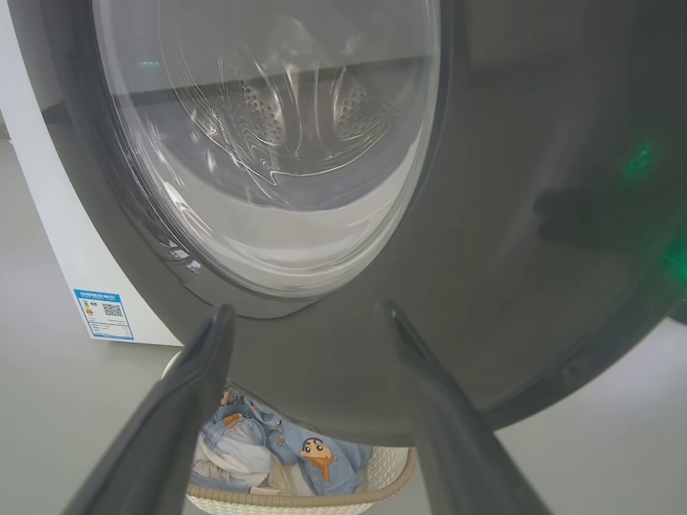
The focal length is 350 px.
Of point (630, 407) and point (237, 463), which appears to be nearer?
point (237, 463)

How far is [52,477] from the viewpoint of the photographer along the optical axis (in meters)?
0.398

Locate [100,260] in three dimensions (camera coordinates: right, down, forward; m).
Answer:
(-0.312, 0.004, 0.432)

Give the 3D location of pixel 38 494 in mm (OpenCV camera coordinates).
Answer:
(-359, 282, 381)

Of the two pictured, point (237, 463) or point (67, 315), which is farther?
point (67, 315)

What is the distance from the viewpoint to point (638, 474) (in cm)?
55.9

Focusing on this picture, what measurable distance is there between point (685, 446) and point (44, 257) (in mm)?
1219

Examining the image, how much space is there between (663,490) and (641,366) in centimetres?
26.7

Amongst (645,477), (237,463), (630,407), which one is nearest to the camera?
(237,463)

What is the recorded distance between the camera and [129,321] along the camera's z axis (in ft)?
1.667

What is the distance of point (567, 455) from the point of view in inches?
22.08

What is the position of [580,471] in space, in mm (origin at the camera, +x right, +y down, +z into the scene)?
(350, 317, 545)

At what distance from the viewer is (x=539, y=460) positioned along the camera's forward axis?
546mm

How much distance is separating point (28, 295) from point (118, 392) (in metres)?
0.286

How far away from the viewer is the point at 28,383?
0.474 metres

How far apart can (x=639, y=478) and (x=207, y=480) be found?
625 millimetres

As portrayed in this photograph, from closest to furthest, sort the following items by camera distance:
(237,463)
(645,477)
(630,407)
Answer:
(237,463)
(645,477)
(630,407)

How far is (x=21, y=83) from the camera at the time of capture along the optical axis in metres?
0.295

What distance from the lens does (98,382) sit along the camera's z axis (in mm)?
499

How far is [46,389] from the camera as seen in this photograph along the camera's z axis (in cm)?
47.4

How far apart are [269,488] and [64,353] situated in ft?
1.259

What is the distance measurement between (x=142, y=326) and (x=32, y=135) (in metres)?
0.297
